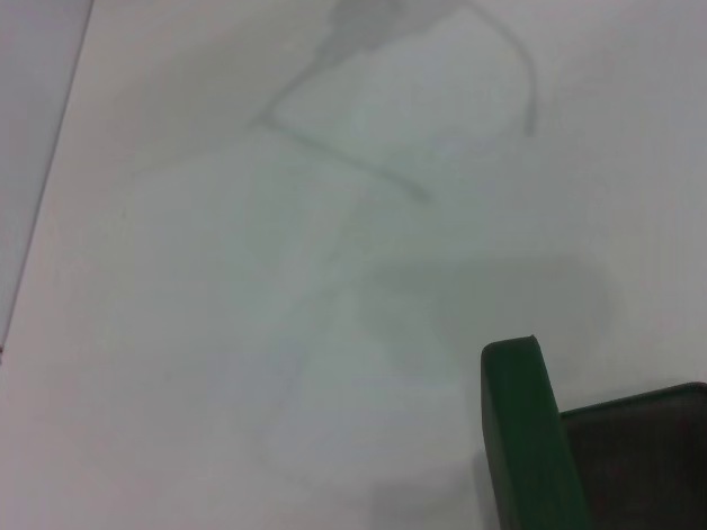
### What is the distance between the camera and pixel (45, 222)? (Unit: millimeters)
468

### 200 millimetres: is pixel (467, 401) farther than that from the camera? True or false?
True.

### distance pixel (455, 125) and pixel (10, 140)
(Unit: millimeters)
298

